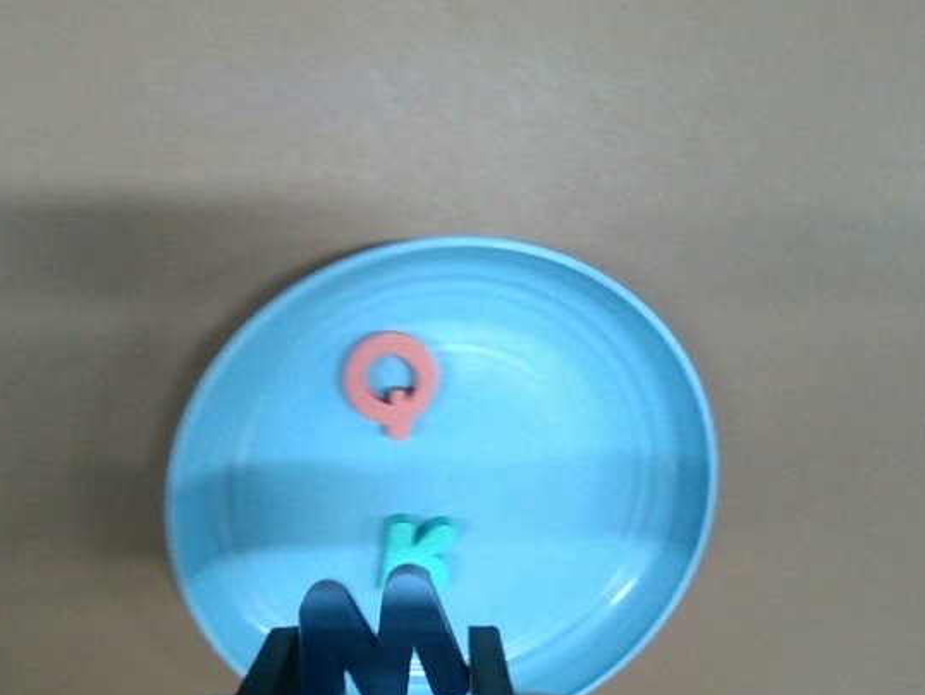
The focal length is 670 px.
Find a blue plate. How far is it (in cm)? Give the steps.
Position in the image: (559, 442)
Edge pixels: (175, 440), (715, 482)
Size in pixels = sqrt((715 - 175)**2 + (482 - 440)**2) = 542 px
Real size ~ 19.1 cm
Depth = focal length * real size / size in pixels = 670 * 19.1 / 542 = 23.6 cm
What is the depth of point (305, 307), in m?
0.213
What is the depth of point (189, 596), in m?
0.232
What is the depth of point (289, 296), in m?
0.203
